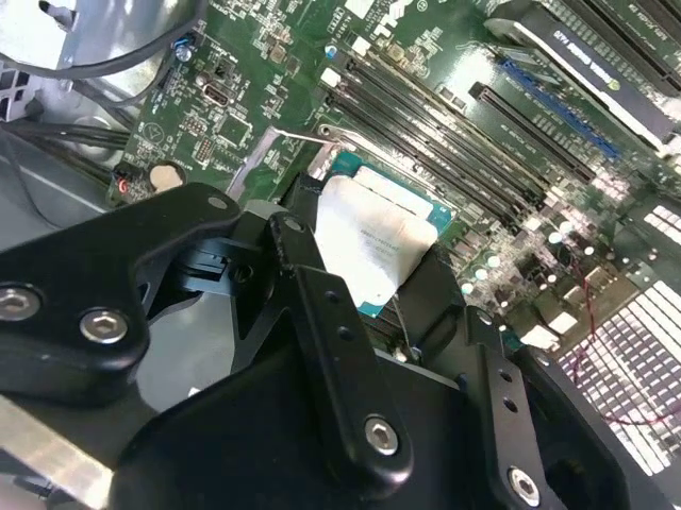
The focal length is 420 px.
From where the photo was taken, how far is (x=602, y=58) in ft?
0.540

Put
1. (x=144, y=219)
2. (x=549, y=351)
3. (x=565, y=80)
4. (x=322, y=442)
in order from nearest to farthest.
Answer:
1. (x=322, y=442)
2. (x=144, y=219)
3. (x=565, y=80)
4. (x=549, y=351)

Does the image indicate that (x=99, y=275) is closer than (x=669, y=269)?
Yes

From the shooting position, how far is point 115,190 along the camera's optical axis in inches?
10.61

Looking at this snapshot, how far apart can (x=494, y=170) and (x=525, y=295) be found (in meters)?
0.102

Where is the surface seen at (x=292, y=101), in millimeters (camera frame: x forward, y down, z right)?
(241, -86, -27)

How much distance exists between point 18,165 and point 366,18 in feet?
0.711

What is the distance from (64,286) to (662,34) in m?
0.287

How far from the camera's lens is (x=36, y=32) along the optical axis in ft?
0.498

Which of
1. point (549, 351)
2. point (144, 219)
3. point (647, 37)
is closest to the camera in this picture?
point (144, 219)

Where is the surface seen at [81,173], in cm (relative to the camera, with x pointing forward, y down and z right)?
(28.0, -5.3, -17.3)

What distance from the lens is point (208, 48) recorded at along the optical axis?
0.751 ft

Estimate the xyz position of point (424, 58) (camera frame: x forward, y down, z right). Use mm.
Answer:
(229, -106, 46)

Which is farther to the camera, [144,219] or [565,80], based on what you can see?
[565,80]

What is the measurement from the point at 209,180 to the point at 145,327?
0.698 feet

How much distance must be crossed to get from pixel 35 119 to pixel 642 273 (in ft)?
1.284

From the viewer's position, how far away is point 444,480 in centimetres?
7.0

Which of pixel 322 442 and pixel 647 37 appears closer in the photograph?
pixel 322 442

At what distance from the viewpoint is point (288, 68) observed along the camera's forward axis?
23.3cm

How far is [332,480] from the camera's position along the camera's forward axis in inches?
2.46

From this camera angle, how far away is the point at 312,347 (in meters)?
0.076

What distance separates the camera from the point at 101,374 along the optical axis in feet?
0.192

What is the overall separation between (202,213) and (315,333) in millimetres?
44
